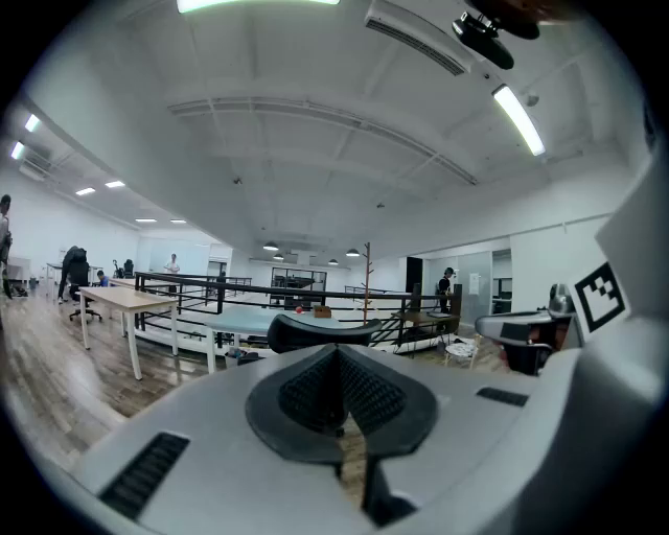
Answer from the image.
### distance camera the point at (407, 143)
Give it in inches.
Its depth is about 84.3 in.

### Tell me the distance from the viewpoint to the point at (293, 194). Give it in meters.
The camera is 4.468 m from the point at (293, 194).

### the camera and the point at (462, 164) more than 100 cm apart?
Yes.

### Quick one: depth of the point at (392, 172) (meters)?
The point at (392, 172) sits about 3.253 m away.

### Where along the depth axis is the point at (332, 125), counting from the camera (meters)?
Approximately 2.167 m.

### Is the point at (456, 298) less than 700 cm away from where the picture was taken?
Yes.

